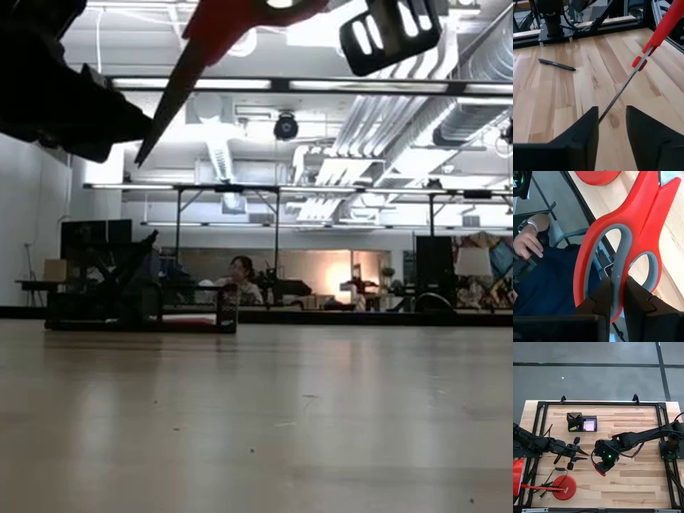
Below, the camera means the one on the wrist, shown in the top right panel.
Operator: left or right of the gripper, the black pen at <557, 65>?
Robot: left
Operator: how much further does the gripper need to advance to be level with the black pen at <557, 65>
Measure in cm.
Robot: 34
